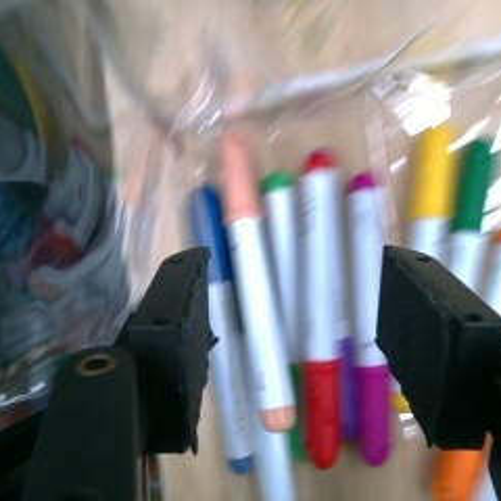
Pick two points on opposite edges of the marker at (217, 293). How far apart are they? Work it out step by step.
Physical size ≈ 13.4 cm
Edges: (204, 186), (240, 472)
Size in the image = √((240 - 204)² + (472 - 186)²) = 288 px
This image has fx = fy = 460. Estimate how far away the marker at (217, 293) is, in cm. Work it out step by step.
Depth = focal length × physical size / size in the image = 460 × 13.4 / 288 = 21.4 cm
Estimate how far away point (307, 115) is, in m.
0.228
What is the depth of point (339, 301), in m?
0.208
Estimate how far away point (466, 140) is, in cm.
22.5
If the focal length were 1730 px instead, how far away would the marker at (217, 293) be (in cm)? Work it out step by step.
Depth = focal length × physical size / size in the image = 1730 × 13.4 / 288 = 80.5 cm
